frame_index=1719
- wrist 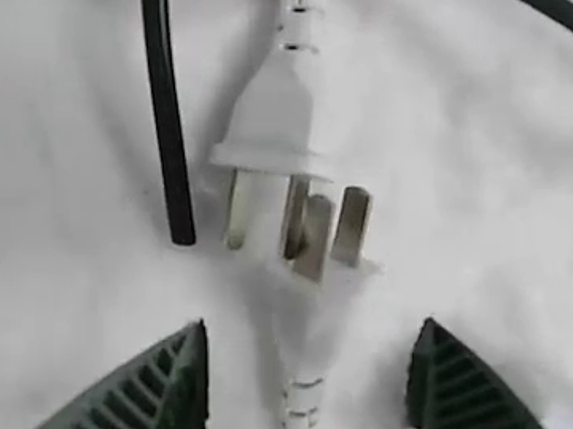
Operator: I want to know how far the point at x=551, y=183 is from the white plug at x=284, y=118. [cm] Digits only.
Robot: 5.7
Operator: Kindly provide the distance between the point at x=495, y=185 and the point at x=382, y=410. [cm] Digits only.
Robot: 5.4
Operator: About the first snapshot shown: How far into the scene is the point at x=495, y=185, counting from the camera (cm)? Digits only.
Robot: 14.9
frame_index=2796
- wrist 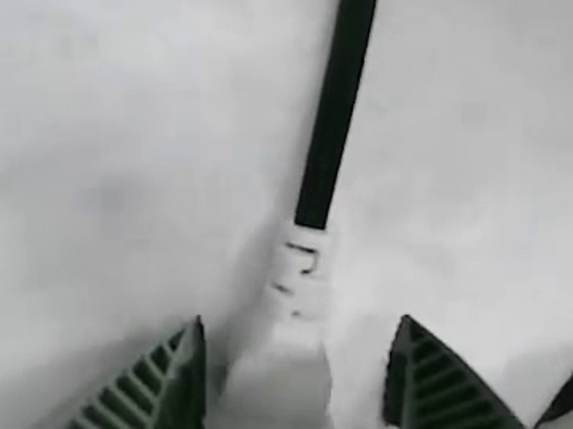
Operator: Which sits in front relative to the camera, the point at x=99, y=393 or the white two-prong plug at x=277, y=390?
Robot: point at x=99, y=393
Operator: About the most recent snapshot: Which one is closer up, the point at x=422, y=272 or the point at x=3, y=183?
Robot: point at x=3, y=183
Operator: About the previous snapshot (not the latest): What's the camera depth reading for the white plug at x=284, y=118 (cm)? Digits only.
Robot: 13.4
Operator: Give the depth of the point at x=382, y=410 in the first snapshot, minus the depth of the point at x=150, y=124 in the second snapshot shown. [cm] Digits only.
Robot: 5.1
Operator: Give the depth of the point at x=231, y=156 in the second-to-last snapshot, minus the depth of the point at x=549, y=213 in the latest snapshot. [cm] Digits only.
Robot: -2.9
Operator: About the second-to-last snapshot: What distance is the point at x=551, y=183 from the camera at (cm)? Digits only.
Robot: 15.0
